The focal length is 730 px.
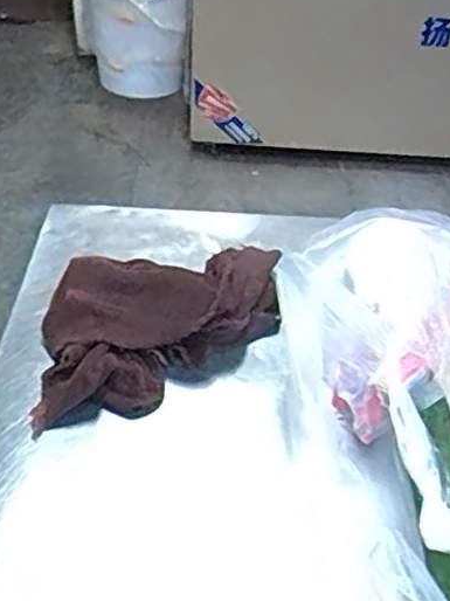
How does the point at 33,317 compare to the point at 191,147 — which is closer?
the point at 33,317

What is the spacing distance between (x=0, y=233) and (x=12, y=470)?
151.8 centimetres

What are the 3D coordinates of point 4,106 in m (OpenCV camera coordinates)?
(-0.673, -0.592, 2.283)

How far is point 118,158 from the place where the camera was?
2146 mm

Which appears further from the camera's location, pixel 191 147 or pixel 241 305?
pixel 191 147

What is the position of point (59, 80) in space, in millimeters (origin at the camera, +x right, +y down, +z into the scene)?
(-536, -715, 2409)

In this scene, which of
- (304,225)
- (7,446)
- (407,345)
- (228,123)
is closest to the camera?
(407,345)

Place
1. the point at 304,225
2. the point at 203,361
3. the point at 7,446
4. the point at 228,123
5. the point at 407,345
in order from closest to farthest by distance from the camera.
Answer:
the point at 407,345 → the point at 7,446 → the point at 203,361 → the point at 304,225 → the point at 228,123

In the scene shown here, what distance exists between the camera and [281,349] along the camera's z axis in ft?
1.541

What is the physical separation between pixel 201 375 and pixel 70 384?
81 mm

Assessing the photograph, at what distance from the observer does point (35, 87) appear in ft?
7.787

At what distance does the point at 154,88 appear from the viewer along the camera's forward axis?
2.228 meters

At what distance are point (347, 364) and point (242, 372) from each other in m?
0.088

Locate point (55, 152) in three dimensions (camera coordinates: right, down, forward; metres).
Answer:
(-0.491, -0.430, 2.163)

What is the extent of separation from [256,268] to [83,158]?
1.752m

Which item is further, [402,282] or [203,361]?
[203,361]

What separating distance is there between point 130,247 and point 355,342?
0.232 metres

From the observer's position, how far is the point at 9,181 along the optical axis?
6.742 feet

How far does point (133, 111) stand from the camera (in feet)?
7.407

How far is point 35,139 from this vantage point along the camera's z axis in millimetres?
2214

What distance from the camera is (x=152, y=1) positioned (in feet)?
6.779

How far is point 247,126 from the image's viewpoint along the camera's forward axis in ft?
6.659

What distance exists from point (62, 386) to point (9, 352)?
0.067 meters
